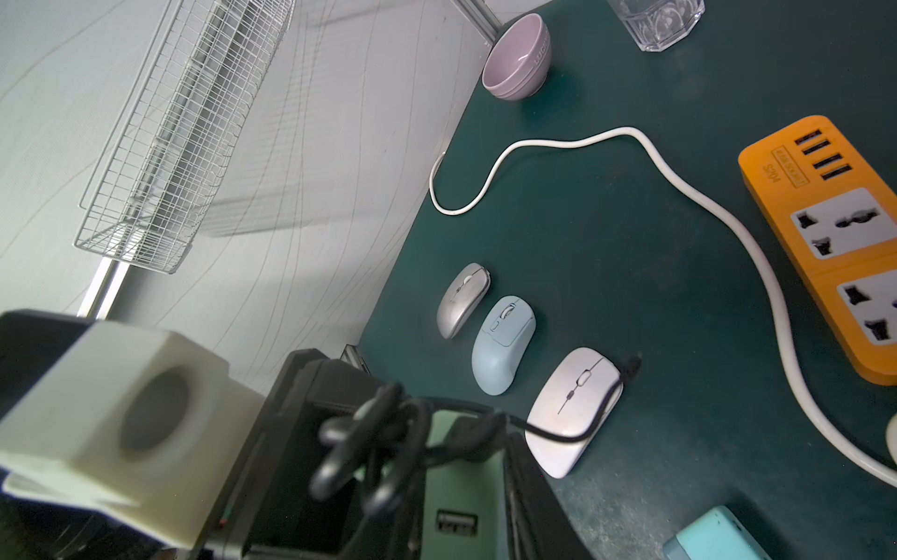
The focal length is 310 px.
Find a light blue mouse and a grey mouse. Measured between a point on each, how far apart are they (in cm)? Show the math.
Light blue mouse: at (509, 325), depth ≈ 35.3 cm
Grey mouse: at (468, 286), depth ≈ 43.9 cm
Gap in the image plane ≈ 5.6 cm
Depth gap = 43.9 − 35.3 = 8.6 cm
Straight-line distance = √(gap in the image plane² + depth gap²) = √(5.6² + 8.6²) = 10.3 cm
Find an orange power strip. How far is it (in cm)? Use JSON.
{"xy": [823, 197], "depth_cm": 20.0}
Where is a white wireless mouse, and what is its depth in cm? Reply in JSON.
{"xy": [568, 401], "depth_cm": 28.4}
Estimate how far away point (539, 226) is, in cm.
41.2
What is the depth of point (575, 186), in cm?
39.3
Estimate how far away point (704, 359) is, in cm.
24.2
